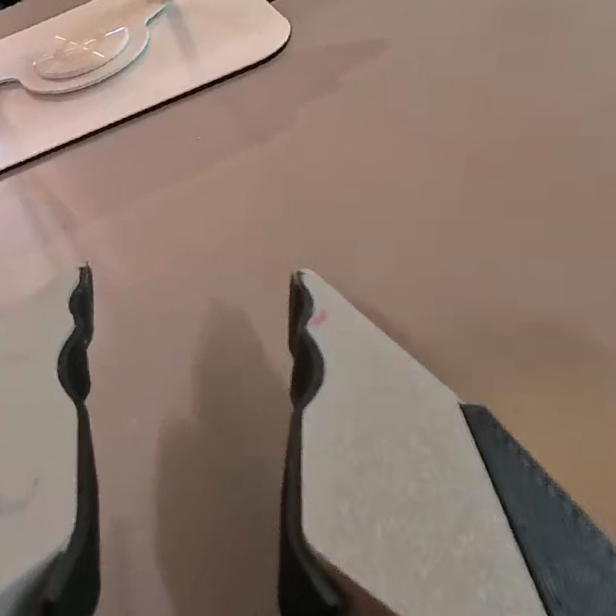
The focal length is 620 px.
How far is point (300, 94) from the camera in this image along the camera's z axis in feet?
1.05

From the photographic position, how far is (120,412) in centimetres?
20.7

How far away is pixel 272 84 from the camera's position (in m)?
0.33

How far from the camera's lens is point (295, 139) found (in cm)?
29.6

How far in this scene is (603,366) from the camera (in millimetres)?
200

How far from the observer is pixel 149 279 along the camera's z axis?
0.25m
